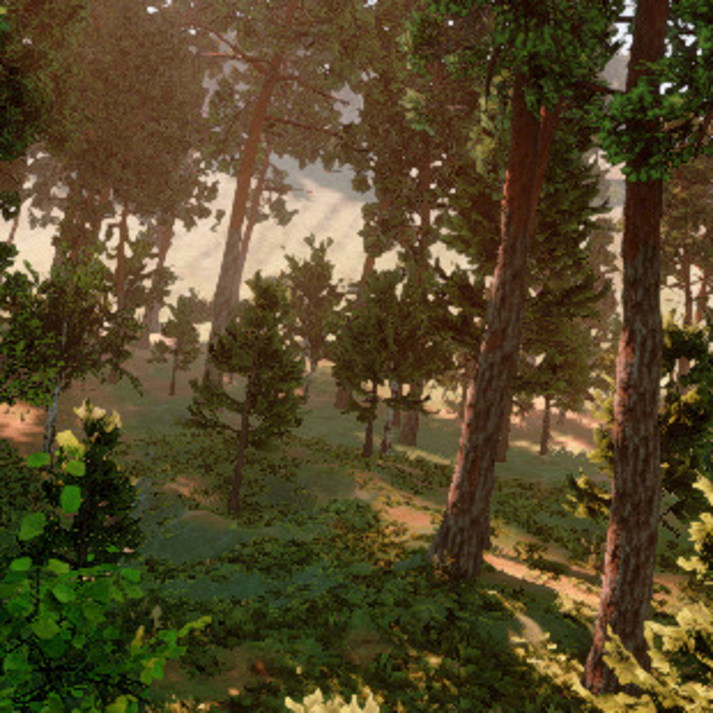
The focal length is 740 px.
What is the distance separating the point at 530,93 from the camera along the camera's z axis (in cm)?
1452

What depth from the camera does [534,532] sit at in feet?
75.6

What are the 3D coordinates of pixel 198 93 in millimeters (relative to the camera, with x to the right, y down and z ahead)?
(-12892, -21394, 56482)

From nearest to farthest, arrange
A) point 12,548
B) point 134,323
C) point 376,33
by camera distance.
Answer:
point 12,548
point 134,323
point 376,33

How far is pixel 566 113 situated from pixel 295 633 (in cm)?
1723

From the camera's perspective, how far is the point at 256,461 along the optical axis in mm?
31954

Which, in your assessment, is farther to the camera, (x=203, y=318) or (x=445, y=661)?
(x=203, y=318)

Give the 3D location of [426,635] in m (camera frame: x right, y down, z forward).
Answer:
(1.16, 5.06, 14.50)

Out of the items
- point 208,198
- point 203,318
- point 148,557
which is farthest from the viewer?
point 203,318

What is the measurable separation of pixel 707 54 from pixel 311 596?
42.5 ft

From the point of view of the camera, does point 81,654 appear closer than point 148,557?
Yes

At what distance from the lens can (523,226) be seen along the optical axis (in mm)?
15933

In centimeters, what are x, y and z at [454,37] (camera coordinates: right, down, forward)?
(562, -1910, 4323)

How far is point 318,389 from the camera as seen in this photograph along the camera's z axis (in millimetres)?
58894

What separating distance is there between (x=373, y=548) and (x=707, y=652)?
13568 mm

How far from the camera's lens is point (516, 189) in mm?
15815

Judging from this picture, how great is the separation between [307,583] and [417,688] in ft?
19.1

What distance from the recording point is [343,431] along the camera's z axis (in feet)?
149

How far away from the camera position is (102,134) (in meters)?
43.9

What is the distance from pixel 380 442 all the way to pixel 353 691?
31.3 m

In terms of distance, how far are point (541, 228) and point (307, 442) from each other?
15038 mm

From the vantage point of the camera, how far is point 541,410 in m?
63.8

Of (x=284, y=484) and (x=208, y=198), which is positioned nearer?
(x=284, y=484)
